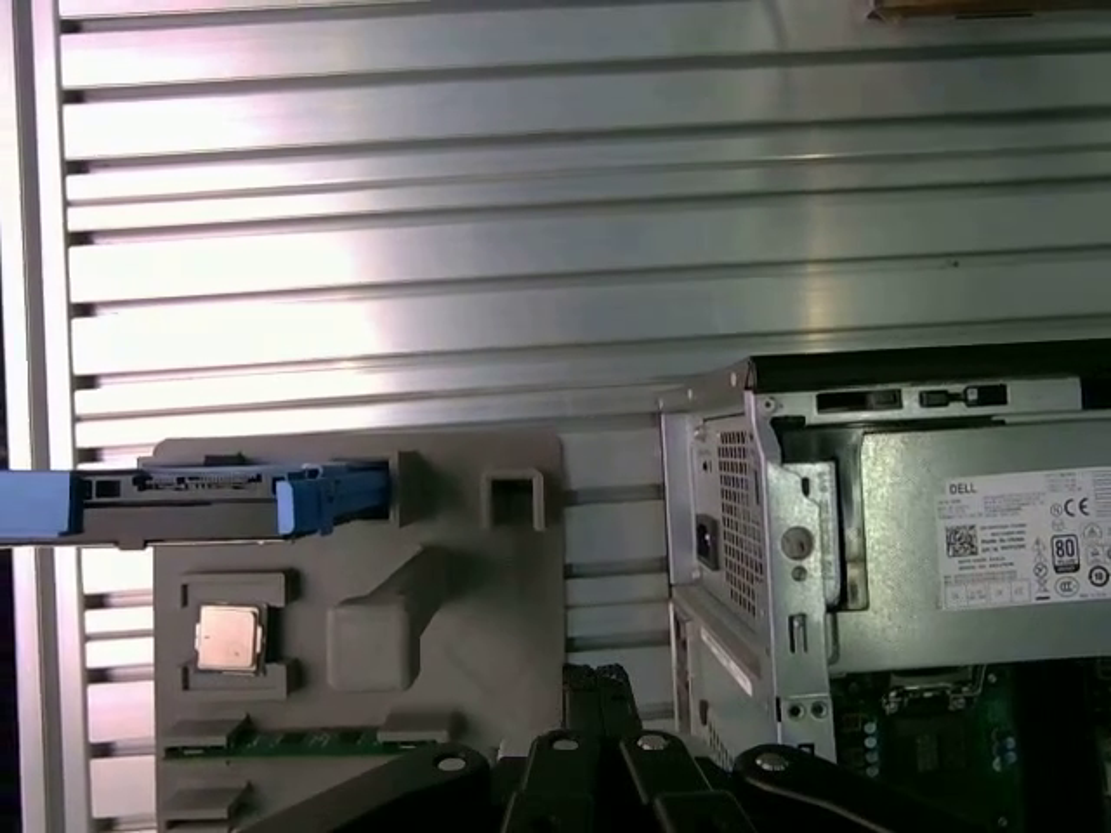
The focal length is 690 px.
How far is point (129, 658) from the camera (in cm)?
36.6
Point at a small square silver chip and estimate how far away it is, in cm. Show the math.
Position in the image: (230, 632)
Edges: (229, 606), (229, 672)
Apparent size = 672 − 606 = 66 px
True size ≈ 3.4 cm
Depth = focal length × true size ÷ apparent size = 690 × 3.4 ÷ 66 = 35.5 cm
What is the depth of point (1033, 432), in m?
0.219
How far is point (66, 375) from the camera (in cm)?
37.1
